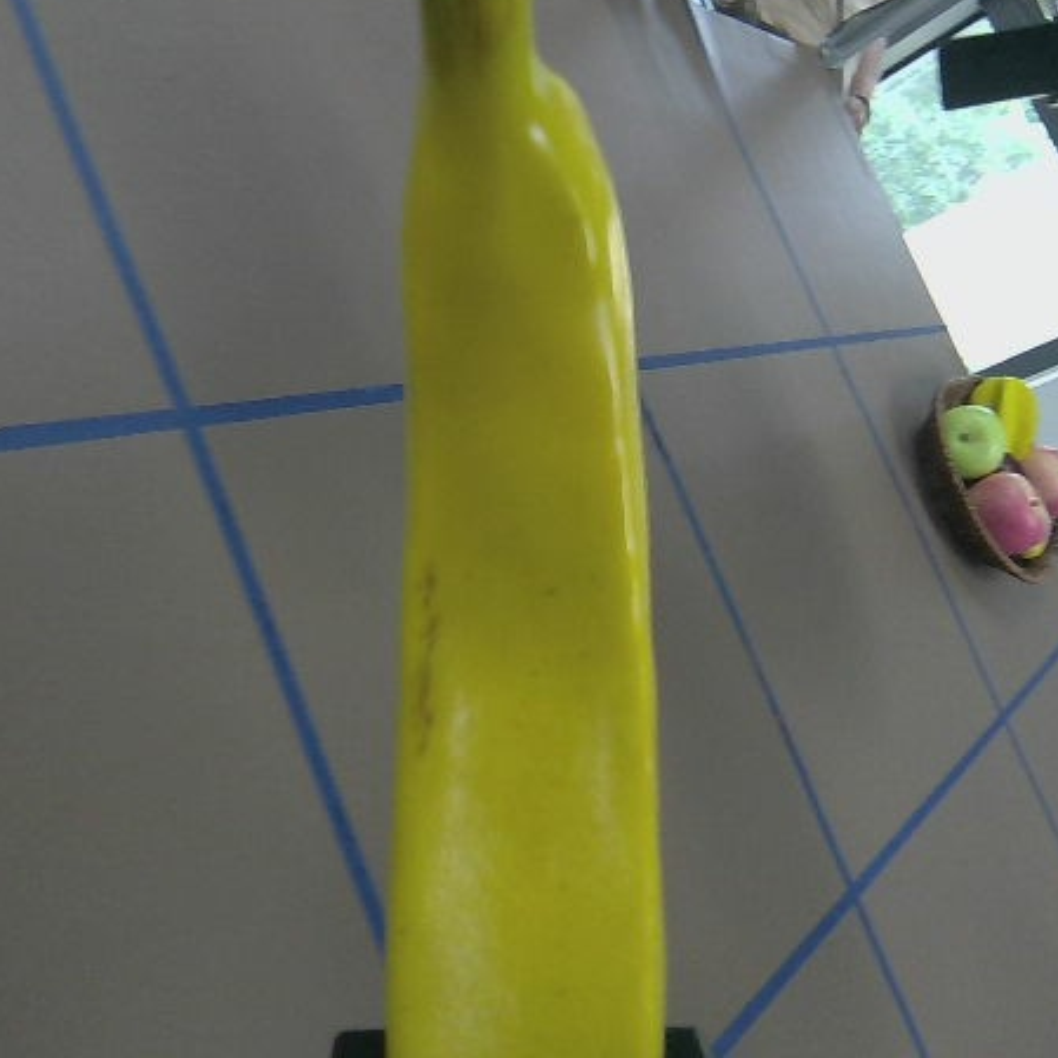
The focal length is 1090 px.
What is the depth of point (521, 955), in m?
0.13
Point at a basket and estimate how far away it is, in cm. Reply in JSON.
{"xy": [941, 479], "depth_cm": 114.6}
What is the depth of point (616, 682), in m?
0.14
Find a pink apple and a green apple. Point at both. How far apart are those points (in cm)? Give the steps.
Pink apple: pixel (1009, 505), depth ≈ 111.9 cm
Green apple: pixel (971, 427), depth ≈ 113.7 cm
Gap across the image ≈ 8.6 cm
Depth gap = 113.7 - 111.9 = 1.8 cm
Total distance = √(gap across the image² + depth gap²) = √(8.6² + 1.8²) = 8.8 cm
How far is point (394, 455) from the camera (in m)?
0.59
